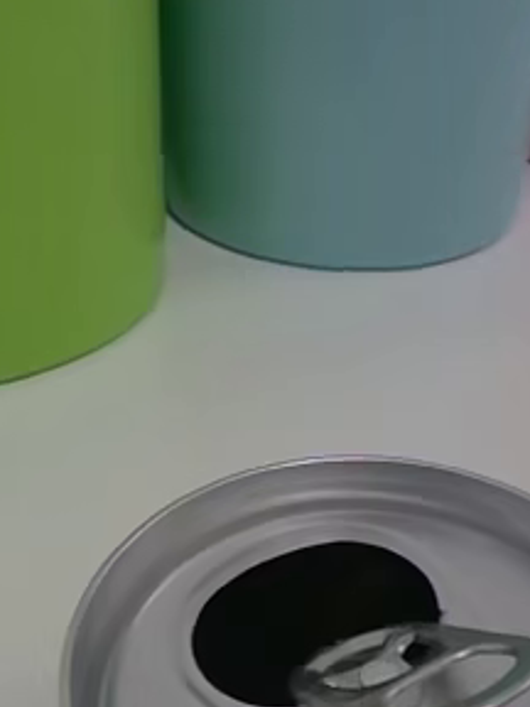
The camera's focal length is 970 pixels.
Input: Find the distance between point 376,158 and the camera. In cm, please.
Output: Approximately 34.4 cm.
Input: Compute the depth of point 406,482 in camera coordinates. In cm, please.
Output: Approximately 9.7 cm.
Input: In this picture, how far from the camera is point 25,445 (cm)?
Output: Approximately 27.3 cm.
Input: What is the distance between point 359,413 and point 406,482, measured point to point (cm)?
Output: Approximately 19.2 cm.
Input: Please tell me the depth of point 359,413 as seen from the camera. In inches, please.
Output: Approximately 11.4 in.
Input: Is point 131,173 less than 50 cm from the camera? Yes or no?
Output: Yes.
